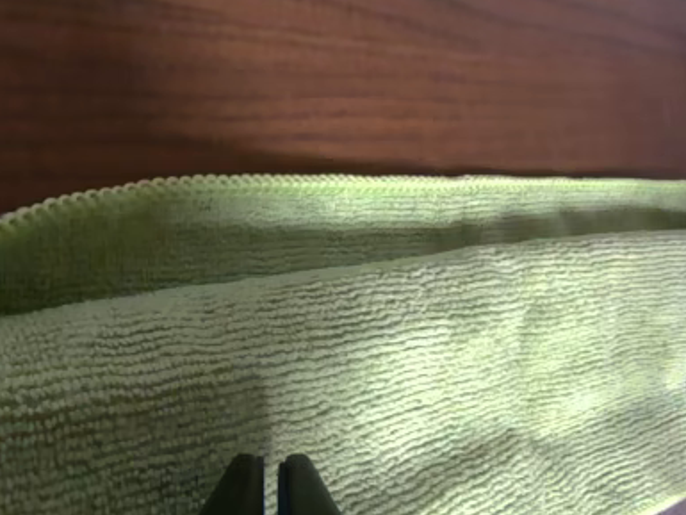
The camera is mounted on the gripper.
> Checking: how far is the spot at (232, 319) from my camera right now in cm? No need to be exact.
10 centimetres
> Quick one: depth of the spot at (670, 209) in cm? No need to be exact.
24 centimetres
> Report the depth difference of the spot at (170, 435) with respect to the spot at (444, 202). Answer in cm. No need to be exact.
-8 centimetres
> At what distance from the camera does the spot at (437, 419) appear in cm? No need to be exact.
13 centimetres
